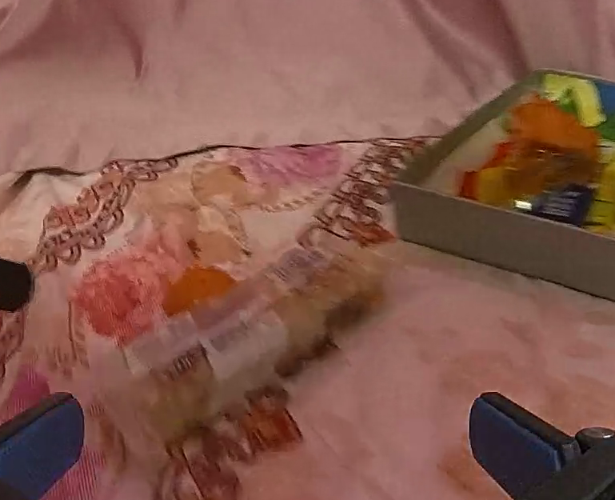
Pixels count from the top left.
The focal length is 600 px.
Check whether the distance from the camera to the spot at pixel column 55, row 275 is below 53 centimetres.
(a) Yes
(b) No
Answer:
(a)
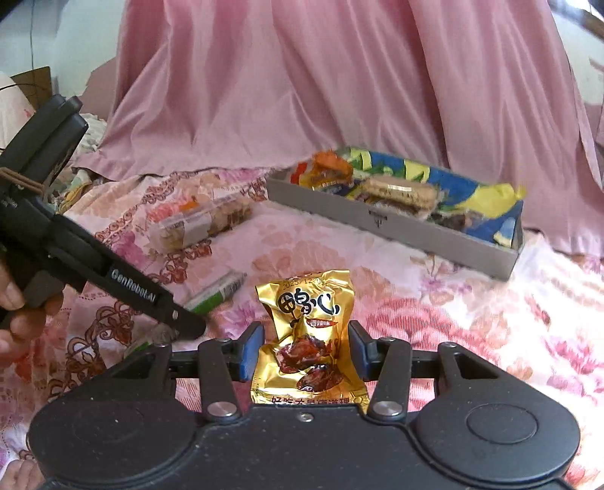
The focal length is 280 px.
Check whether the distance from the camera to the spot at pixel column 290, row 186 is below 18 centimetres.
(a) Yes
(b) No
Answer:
(b)
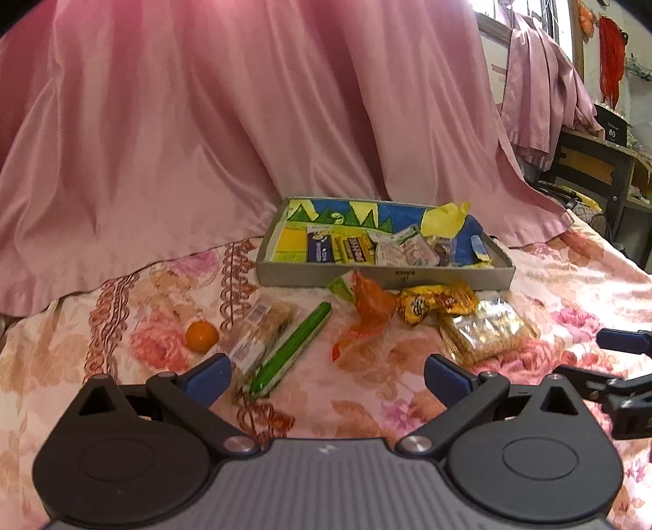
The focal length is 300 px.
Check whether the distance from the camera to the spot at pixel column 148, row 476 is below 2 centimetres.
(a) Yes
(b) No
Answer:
(b)
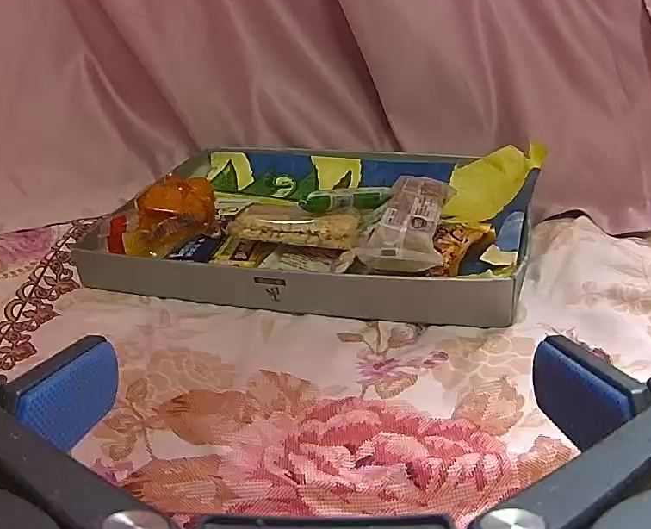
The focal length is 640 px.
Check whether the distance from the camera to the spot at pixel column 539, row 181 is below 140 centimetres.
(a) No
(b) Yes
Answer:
(b)
